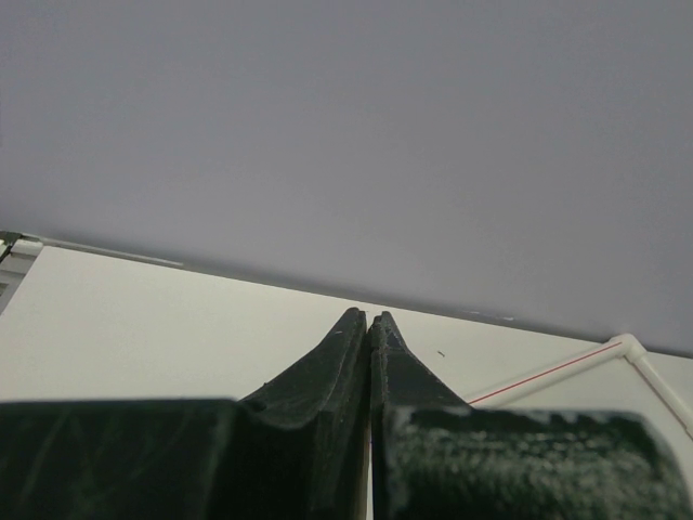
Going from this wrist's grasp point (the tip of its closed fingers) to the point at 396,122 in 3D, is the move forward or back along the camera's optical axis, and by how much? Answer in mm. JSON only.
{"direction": "forward", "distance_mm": 347}

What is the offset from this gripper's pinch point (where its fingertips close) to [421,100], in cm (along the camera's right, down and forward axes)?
(6.9, -18.2, 32.9)

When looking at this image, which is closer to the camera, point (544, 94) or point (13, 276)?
point (544, 94)

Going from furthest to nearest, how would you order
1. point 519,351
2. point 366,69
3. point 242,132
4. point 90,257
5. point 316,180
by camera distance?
point 519,351
point 90,257
point 316,180
point 242,132
point 366,69

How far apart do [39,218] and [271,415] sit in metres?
0.63

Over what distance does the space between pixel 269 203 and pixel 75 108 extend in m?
0.21

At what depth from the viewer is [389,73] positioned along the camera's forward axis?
457mm

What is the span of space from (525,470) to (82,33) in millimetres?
519

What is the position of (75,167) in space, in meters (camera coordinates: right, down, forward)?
(-0.294, -0.101, 0.536)

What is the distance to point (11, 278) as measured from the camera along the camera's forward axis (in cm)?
56.7

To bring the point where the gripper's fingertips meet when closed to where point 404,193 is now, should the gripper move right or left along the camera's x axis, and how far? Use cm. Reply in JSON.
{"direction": "right", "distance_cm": 6.2}

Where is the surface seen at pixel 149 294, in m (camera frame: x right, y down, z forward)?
(-0.237, 0.042, 0.592)

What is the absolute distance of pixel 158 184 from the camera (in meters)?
0.55

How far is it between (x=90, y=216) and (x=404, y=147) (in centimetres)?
38.2

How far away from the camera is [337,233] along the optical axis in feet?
2.00

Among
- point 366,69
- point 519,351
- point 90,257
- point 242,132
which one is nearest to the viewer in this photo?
point 366,69

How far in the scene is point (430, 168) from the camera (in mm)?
539

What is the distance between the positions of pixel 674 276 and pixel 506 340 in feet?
0.91

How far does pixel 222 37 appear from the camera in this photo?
1.429ft

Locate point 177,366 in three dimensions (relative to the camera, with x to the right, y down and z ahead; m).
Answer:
(-0.187, 0.119, 0.538)

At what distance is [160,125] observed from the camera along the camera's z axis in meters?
0.50

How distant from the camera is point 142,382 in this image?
515 mm

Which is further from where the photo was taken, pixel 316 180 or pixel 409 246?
pixel 409 246

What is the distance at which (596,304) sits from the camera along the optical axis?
0.73 m

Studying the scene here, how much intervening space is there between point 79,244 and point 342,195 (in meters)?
0.34

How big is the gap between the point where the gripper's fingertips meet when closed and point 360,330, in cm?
2.9

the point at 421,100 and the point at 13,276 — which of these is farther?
the point at 13,276
